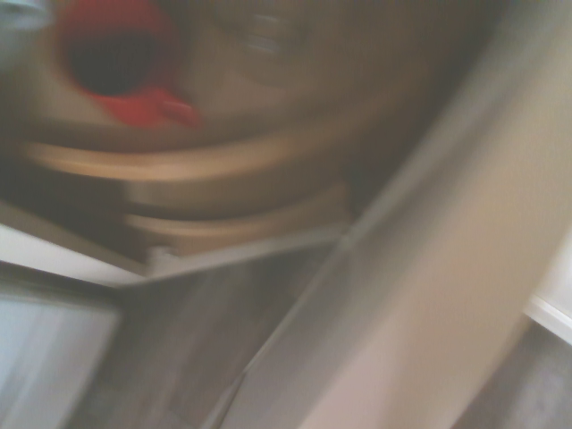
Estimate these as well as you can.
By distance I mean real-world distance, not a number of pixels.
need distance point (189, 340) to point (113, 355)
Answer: 5 in
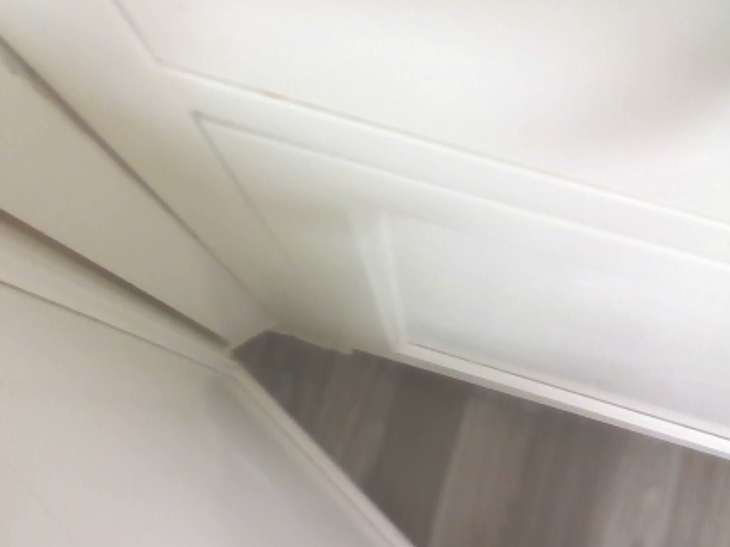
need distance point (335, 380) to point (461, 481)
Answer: 6 in
